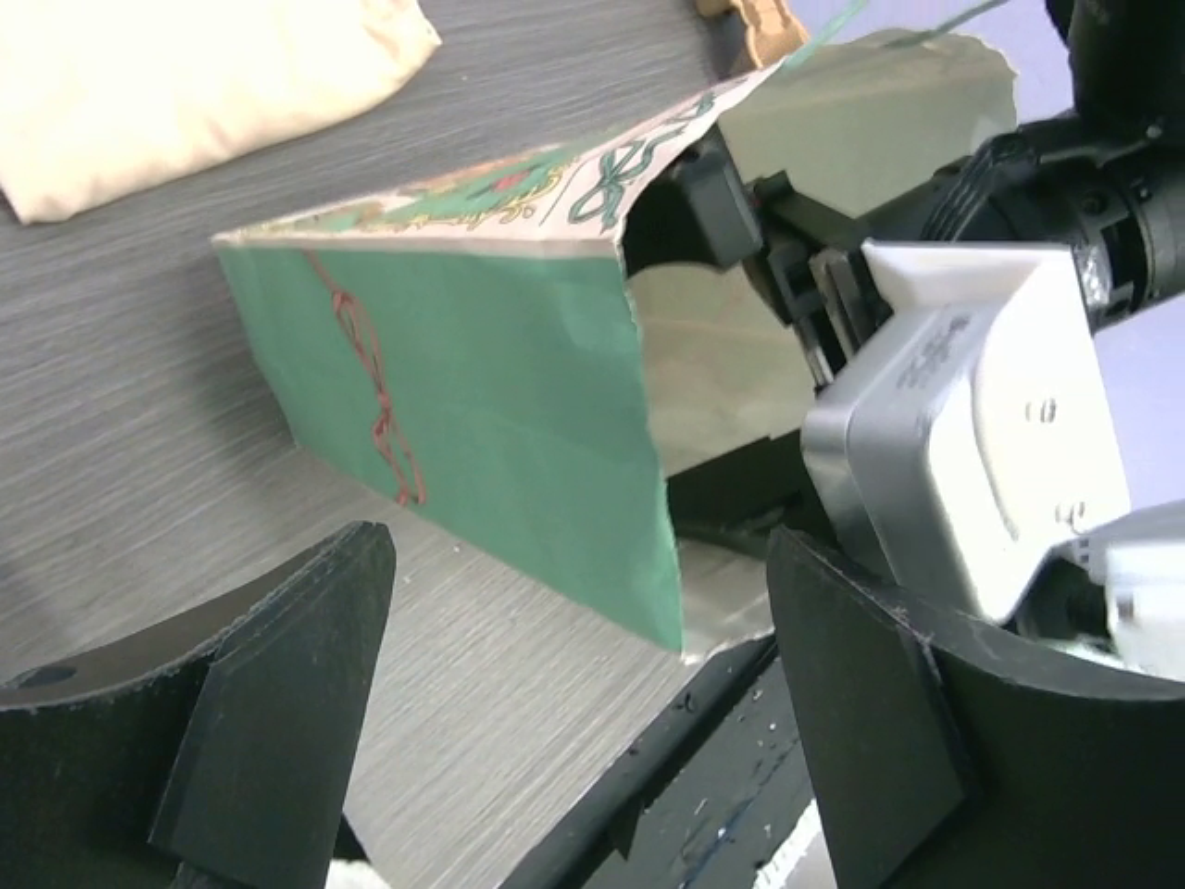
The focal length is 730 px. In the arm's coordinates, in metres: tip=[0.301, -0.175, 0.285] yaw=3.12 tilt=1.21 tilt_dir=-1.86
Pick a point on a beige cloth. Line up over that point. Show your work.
Beige cloth: at (130, 97)
Where the gripper would land: (279, 594)
Offset right in the picture ≈ -0.096 m
Offset up in the picture ≈ 0.227 m
Picture right, in the arm's axes = (cos(yaw), sin(yaw)) = (cos(3.12), sin(3.12)) = (-1.000, 0.022)
Picture up, in the arm's axes = (-sin(yaw), cos(yaw)) = (-0.022, -1.000)
Move = offset right × picture right + offset up × picture up = -0.096 × (-1.000, 0.022) + 0.227 × (-0.022, -1.000) = (0.091, -0.229) m
New position = tip + move = (0.301, -0.175) + (0.091, -0.229) = (0.392, -0.404) m
Distance to move = √(0.091² + (-0.229)²) = 0.246 m
Lined up to begin with (within 0.02 m)? 0.246 ≥ 0.02, so no
